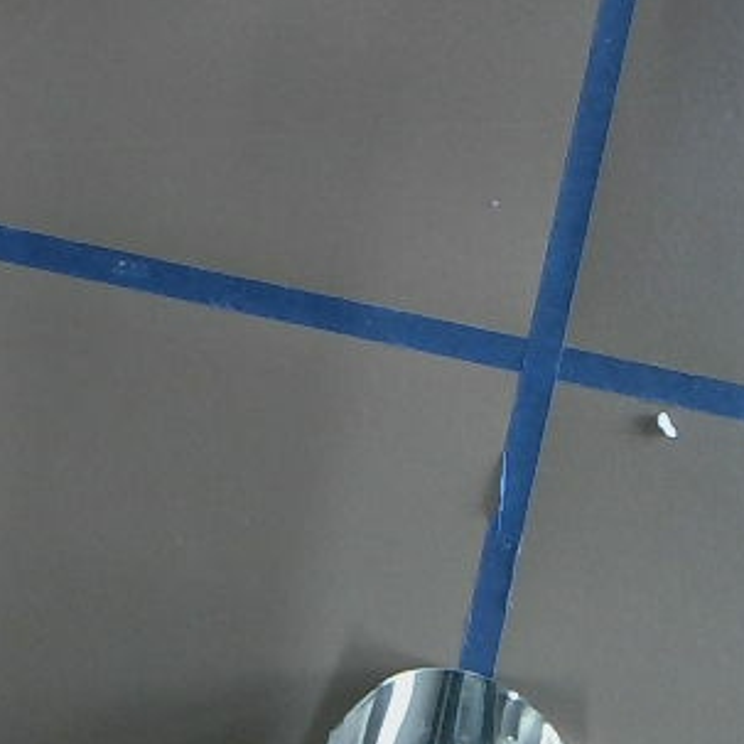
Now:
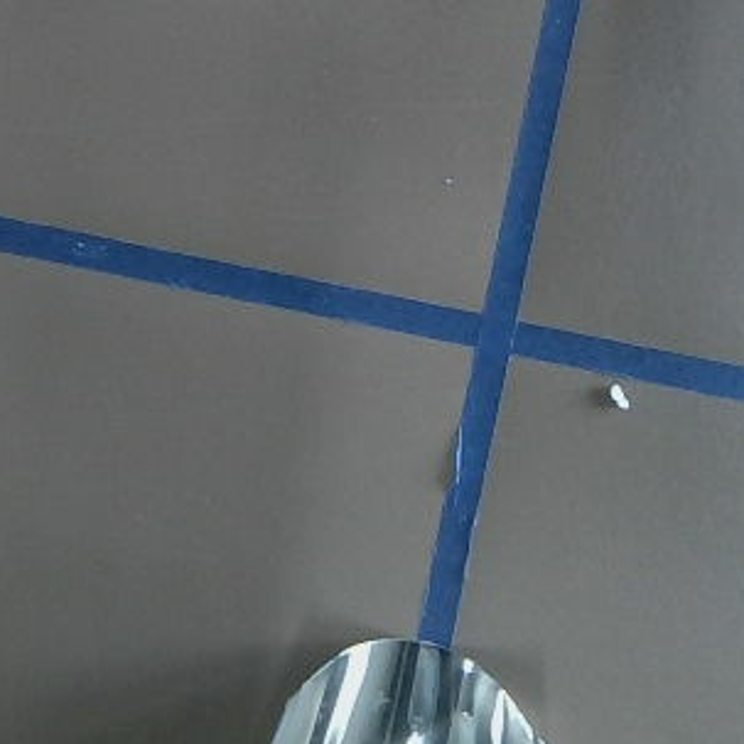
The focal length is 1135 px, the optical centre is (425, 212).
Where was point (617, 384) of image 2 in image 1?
[664, 412]
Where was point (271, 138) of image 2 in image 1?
[315, 157]
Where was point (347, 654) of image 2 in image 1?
[390, 683]
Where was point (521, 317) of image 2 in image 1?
[568, 343]
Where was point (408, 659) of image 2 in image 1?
[452, 688]
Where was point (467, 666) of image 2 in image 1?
[511, 695]
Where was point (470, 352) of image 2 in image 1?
[515, 377]
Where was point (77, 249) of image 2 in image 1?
[118, 267]
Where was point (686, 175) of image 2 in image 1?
[736, 200]
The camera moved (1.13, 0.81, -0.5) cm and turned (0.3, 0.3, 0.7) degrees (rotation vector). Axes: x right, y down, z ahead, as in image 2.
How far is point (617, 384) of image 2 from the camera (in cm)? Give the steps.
In image 1: (664, 412)
Lens distortion: small
With the camera's turn undone = (664, 412) rotated by (-0.3, -0.3, -0.7) degrees = (660, 415)
Parallax in x = 660 - 617 = 43 px
Pixels from centre = 660 - 425 = 235 px
Depth = (focal length × move right - pixels from centre × move ahead) / parallax = (1135 × 1.13 - 235 × (-0.5)) / 43 = (1282.55 - (-117.5)) / 43 = 1400.05 / 43 = 32.6 cm
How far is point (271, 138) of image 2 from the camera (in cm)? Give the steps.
In image 1: (315, 157)
Lens distortion: small
With the camera's turn undone = (315, 157) rotated by (-0.3, -0.3, -0.7) degrees = (308, 164)
Parallax in x = 308 - 271 = 37 px
Pixels from centre = 308 - 425 = -117 px
Depth = (focal length × move right - pixels from centre × move ahead) / parallax = (1135 × 1.13 - (-117) × (-0.5)) / 37 = (1282.55 - 58.5) / 37 = 1224.05 / 37 = 33.1 cm
